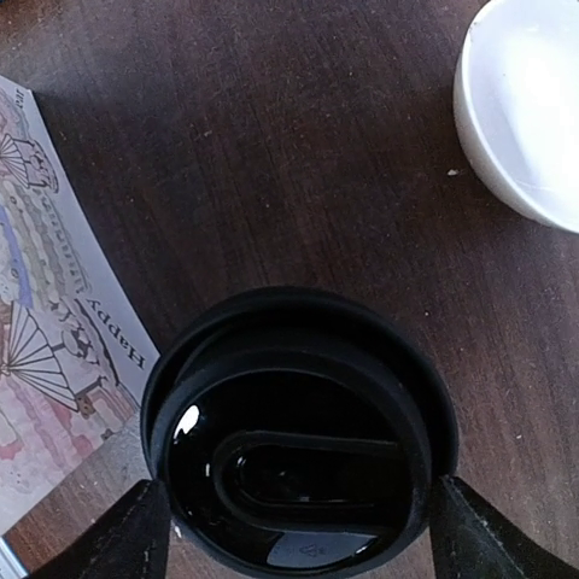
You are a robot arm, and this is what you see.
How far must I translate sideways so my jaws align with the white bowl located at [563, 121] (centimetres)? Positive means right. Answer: +14
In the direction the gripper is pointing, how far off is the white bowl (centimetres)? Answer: 13
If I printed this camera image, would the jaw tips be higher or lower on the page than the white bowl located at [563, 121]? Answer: lower
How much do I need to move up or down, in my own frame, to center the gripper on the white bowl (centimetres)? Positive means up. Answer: +10
